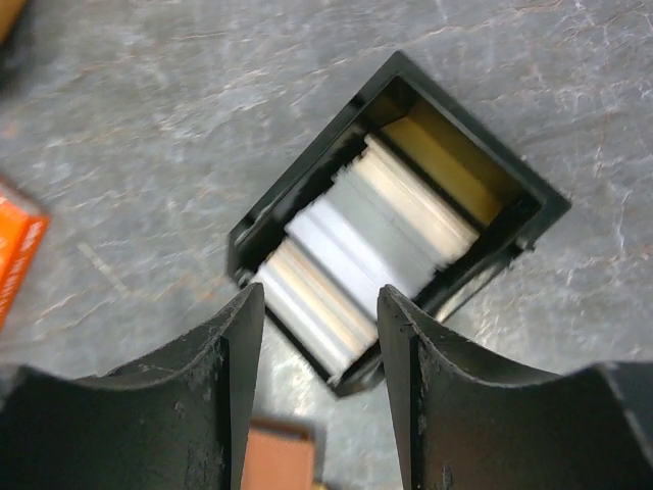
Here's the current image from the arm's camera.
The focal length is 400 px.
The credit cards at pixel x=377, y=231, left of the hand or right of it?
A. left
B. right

B

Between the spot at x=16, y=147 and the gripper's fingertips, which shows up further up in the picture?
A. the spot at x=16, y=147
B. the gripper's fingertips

A

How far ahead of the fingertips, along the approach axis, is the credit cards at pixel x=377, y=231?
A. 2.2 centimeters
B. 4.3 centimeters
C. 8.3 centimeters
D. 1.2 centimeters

C

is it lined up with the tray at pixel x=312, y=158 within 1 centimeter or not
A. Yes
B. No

B

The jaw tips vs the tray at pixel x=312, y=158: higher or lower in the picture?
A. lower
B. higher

A

